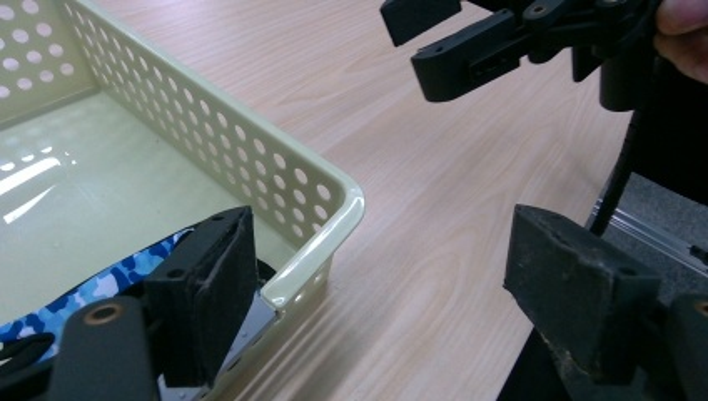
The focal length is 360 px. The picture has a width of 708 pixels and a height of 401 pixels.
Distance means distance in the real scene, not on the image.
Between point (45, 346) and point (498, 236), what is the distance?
0.27m

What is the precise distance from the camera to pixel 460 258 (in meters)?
0.25

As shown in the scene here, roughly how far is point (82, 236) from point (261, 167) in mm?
123

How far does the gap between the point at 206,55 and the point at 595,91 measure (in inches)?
16.93

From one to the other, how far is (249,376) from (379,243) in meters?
0.11

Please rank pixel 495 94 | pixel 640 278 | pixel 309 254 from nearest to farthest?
pixel 640 278, pixel 309 254, pixel 495 94

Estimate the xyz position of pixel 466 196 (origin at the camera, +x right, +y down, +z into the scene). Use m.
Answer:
(0.088, -0.004, 0.285)

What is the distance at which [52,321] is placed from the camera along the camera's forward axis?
169 millimetres

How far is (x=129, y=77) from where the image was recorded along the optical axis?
0.839ft

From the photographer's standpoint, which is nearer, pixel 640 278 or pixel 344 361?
pixel 640 278

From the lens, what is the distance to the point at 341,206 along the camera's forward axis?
17.2cm

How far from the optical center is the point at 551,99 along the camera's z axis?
391mm

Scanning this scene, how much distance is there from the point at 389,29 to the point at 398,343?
0.575 ft

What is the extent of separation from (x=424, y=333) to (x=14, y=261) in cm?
24.1

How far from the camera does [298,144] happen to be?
0.18 m

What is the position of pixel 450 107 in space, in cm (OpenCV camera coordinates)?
(9.5, -9.2, 35.8)

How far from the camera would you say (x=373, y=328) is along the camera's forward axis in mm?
210

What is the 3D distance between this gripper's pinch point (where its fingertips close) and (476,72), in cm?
7.8

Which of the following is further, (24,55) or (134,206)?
(24,55)

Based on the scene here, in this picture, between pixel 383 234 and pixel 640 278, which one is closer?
pixel 640 278

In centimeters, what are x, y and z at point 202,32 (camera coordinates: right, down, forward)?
(-16.4, -18.2, 39.0)

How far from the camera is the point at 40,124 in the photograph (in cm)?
27.5

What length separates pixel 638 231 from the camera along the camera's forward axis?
1.15m

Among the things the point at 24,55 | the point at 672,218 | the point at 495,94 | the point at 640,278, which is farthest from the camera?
the point at 672,218

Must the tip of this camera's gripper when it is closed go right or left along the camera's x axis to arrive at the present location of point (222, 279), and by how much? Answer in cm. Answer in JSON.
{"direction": "left", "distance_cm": 3.5}

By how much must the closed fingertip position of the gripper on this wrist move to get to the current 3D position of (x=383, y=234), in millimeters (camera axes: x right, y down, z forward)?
(11, 16, 139)

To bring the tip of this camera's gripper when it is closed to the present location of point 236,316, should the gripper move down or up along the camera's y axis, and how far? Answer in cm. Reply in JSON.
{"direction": "down", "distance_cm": 1.7}
